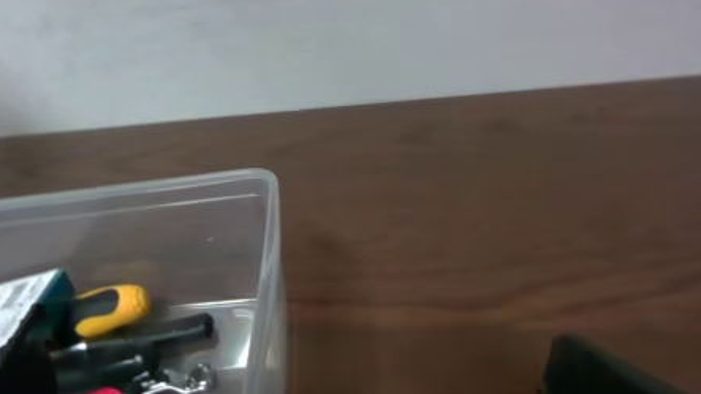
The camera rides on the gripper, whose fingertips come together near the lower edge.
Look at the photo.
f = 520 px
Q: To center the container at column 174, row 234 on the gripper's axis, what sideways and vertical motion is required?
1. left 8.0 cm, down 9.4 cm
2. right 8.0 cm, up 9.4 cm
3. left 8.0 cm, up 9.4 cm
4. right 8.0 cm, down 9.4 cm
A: 1
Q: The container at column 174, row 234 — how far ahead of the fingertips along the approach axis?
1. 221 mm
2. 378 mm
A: 1
